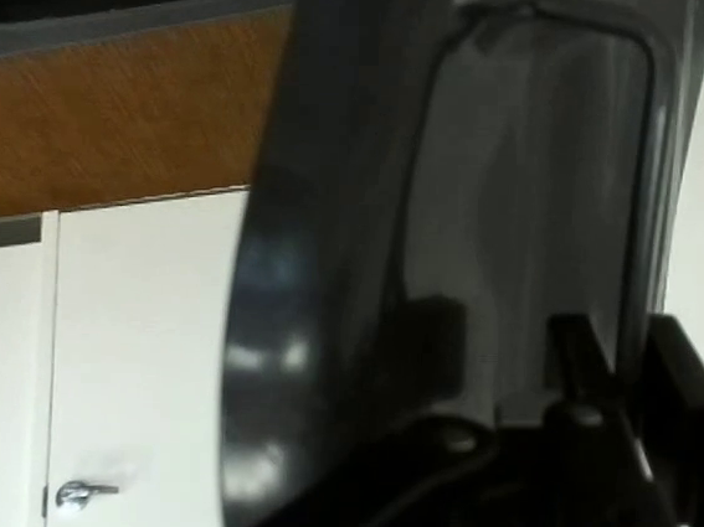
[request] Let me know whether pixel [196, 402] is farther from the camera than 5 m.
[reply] no
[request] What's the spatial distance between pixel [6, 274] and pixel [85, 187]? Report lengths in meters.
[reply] It's about 0.34 m.
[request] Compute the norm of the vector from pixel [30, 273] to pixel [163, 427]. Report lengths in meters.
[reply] Around 0.66 m, point to point.
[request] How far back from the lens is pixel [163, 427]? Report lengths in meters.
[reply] Looks like 2.56 m.
